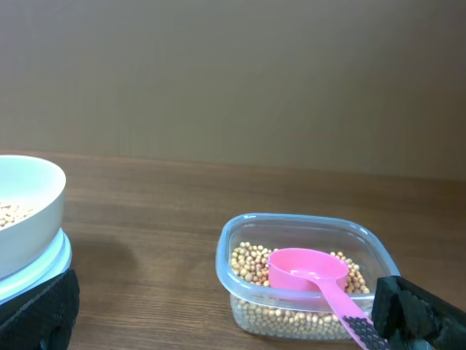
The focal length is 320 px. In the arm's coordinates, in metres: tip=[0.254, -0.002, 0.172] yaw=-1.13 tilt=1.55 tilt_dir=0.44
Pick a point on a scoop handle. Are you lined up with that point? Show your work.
Scoop handle: at (354, 320)
Where the gripper would land, going straight down: below the image
Gap right in the image ~ 0.089 m
Gap up in the image ~ 0.075 m
Image right, in the arm's axes = (cos(yaw), sin(yaw)) = (cos(-1.13), sin(-1.13)) = (0.427, -0.904)
Image up, in the arm's axes = (-sin(yaw), cos(yaw)) = (0.904, 0.427)
Move = gap right * image right + gap up * image up = 0.089 * (0.427, -0.904) + 0.075 * (0.904, 0.427) = (0.106, -0.048) m
Target = tip + move = (0.254, -0.002) + (0.106, -0.048) = (0.360, -0.050) m
Distance to move = sqrt(0.106**2 + (-0.048)**2) = 0.116 m
Lined up (within 0.02 m)? 0.116 >= 0.02, so no
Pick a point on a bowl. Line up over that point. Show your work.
Bowl: at (19, 179)
Where the gripper would land, going straight down: below the image
Gap right in the image ~ -0.239 m
Gap up in the image ~ 0.251 m
Image right, in the arm's axes = (cos(yaw), sin(yaw)) = (cos(-1.13), sin(-1.13)) = (0.427, -0.904)
Image up, in the arm's axes = (-sin(yaw), cos(yaw)) = (0.904, 0.427)
Move = gap right * image right + gap up * image up = -0.239 * (0.427, -0.904) + 0.251 * (0.904, 0.427) = (0.125, 0.323) m
Target = tip + move = (0.254, -0.002) + (0.125, 0.323) = (0.379, 0.321) m
Distance to move = sqrt(0.125**2 + 0.323**2) = 0.346 m
Already lined up (within 0.02 m)? 0.346 >= 0.02, so no
